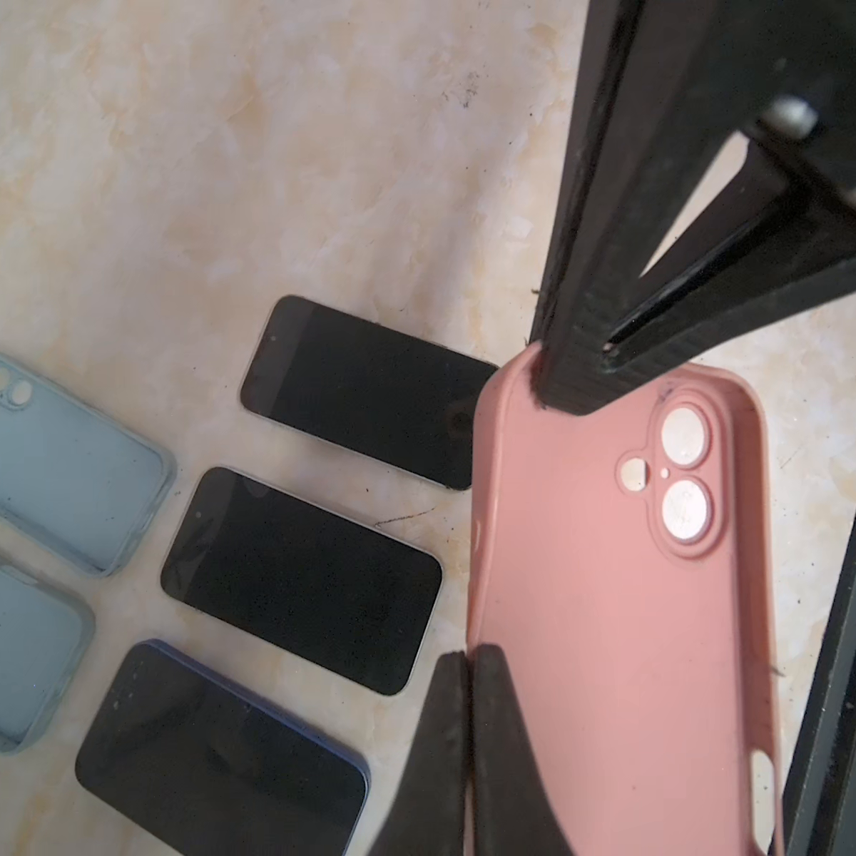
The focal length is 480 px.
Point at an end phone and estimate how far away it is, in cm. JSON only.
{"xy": [367, 390], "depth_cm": 27.8}
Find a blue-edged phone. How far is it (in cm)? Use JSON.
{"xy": [217, 747], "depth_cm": 24.5}
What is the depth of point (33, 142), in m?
0.33
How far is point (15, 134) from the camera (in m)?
0.33
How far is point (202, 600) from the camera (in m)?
0.26
